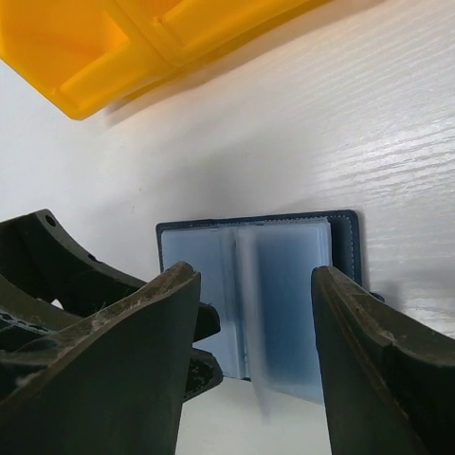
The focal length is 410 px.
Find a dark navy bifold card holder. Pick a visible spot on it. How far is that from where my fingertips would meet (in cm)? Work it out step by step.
Where the fingertips would meet: at (253, 276), depth ≈ 14.9 cm
Dark navy bifold card holder: at (256, 255), depth ≈ 24.3 cm
Forward = object depth - fingertip depth = 24.3 - 14.9 = 9.4 cm
Right of the fingertips ≈ 0.0 cm
Down from the fingertips ≈ -0.1 cm
Total distance = sqrt(forward^2 + right^2 + down^2) = sqrt(9.4^2 + 0.0^2 + (-0.1)^2) = 9.4 cm
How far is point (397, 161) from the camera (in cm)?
19.7
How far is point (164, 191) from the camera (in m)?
0.30
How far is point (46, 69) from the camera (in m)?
0.30
